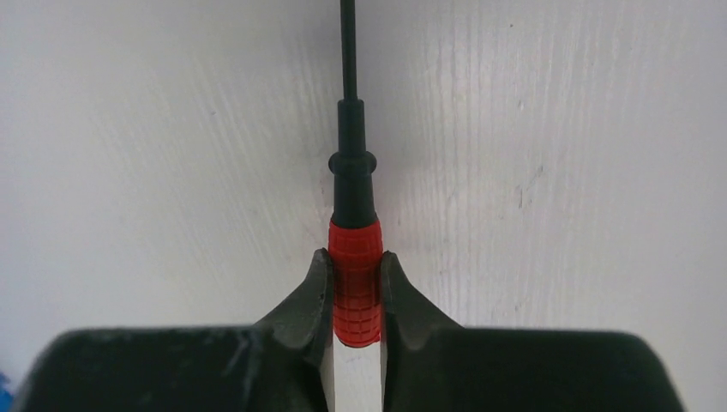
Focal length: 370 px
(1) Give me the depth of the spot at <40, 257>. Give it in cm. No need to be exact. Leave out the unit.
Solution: 18
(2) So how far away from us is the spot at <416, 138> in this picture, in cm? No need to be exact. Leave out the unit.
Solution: 15
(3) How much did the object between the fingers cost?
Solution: The photo can't tell me that.
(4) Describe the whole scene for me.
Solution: Two dark gripper fingers close in from the bottom of the view around the red end of a slim object, which has a black collar and a thin dark shaft or cable leading upward. Behind it is a pale surface with faint grain lines and a few small marks. A bit of something blue shows at the lower left edge.
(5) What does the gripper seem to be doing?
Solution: It seems to be gripping a thin tool-like object by its handle, either to pick it up or to put it down.
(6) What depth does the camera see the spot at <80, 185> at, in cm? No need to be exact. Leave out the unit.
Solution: 16
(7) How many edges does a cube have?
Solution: Twelve edges.
